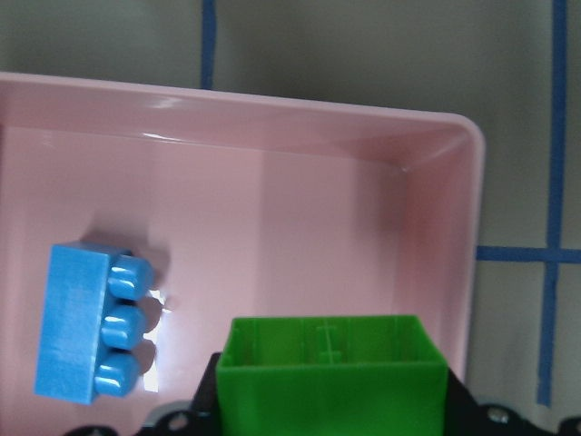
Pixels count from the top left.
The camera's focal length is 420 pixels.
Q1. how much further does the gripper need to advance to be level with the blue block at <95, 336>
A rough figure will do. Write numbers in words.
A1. Ten centimetres

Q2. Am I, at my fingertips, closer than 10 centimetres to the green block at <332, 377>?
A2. Yes

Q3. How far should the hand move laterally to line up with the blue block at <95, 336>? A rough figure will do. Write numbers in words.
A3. Left: fourteen centimetres

